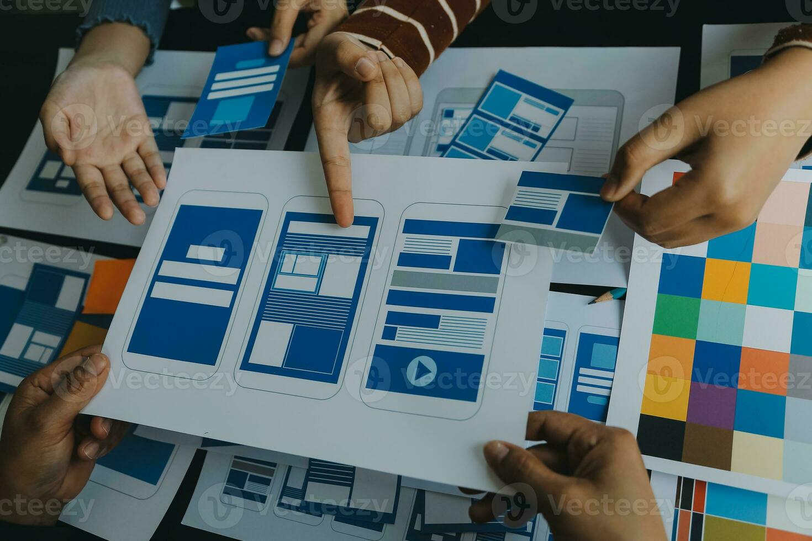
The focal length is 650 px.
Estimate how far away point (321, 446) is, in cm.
42.2
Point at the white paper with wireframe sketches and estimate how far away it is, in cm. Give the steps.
Pixel: (343, 411)
Endpoints: (119, 311), (537, 340)
Apparent size = √((537 - 119)² + (340 - 311)²) = 419 px
True size ≈ 28.5 cm
Depth = focal length · true size / apparent size = 650 · 28.5 / 419 = 44.2 cm
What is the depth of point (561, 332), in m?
0.475
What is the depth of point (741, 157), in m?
0.395
